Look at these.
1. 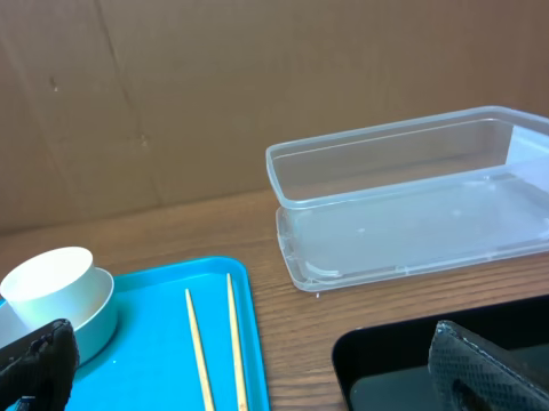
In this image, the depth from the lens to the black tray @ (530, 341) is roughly 29 centimetres.
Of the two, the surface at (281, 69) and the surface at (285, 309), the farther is the surface at (281, 69).
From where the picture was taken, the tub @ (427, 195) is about 35 centimetres away.
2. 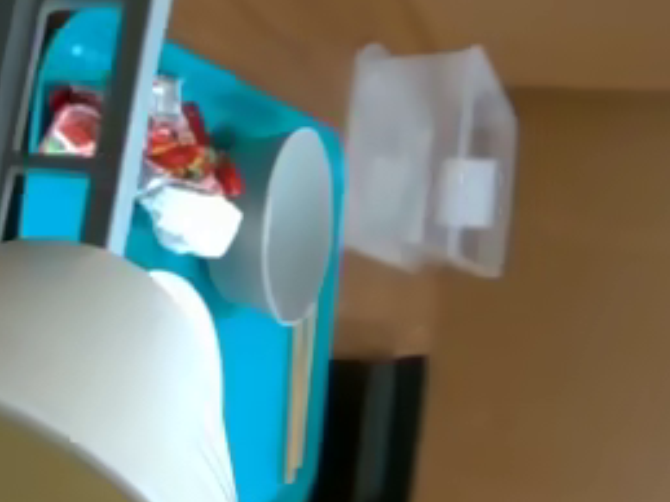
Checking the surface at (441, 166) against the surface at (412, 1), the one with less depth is the surface at (441, 166).
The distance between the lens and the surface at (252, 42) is 54 centimetres.
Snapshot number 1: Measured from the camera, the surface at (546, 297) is 28 centimetres away.
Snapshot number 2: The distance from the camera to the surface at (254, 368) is 59 centimetres.
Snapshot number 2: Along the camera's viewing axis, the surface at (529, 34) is 100 centimetres out.
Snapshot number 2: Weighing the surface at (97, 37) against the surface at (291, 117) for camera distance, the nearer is the surface at (97, 37).
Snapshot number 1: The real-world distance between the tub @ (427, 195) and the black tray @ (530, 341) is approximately 14 centimetres.
